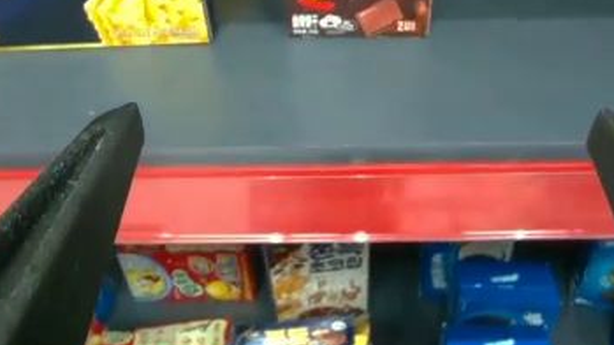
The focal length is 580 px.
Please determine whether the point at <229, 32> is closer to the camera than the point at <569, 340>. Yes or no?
Yes
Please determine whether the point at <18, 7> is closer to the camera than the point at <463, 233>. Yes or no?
No
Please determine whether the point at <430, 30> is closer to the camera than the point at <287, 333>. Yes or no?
Yes
